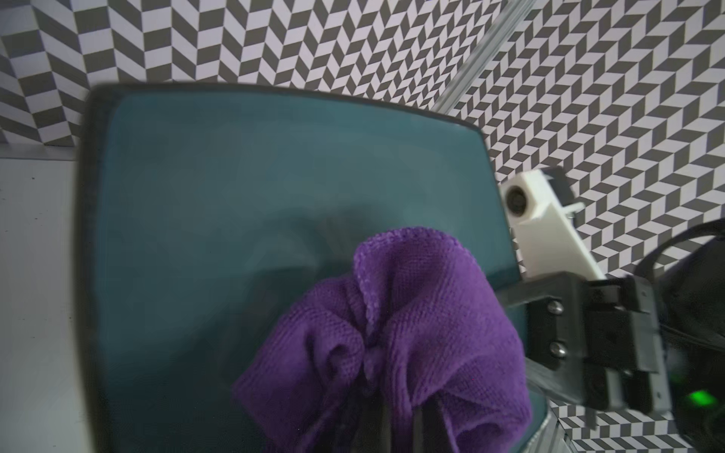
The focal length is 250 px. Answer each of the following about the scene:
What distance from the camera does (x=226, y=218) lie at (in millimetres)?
86

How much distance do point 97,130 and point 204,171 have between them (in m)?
0.027

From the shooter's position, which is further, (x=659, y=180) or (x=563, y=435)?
(x=563, y=435)

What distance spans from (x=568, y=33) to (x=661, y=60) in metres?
0.150

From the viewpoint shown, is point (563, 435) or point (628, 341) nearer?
point (628, 341)

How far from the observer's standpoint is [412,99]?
602mm

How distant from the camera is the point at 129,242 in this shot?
0.234 feet

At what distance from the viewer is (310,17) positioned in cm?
34.5

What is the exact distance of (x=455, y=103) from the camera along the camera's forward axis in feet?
2.132

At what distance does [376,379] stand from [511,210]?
0.156 m

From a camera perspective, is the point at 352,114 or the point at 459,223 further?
the point at 459,223

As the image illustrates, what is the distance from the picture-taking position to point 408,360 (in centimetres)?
7.2

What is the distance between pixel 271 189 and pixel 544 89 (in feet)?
2.077

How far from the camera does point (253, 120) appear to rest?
9.6 centimetres

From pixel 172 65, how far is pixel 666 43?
72.8cm

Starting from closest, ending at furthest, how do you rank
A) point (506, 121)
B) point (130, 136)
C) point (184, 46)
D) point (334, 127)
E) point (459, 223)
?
point (130, 136) < point (334, 127) < point (459, 223) < point (184, 46) < point (506, 121)

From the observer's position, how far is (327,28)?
0.367 meters

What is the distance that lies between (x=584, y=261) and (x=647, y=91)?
0.497 meters

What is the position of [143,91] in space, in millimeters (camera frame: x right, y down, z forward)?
(-73, -43, 81)

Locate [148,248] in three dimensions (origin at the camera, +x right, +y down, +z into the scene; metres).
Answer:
(-0.066, 0.004, 0.073)

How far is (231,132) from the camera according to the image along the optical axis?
3.61 inches

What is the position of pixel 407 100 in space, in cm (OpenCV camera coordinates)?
(7.9, -29.5, 59.6)

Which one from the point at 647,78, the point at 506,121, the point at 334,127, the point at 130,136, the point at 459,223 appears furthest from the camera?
the point at 506,121
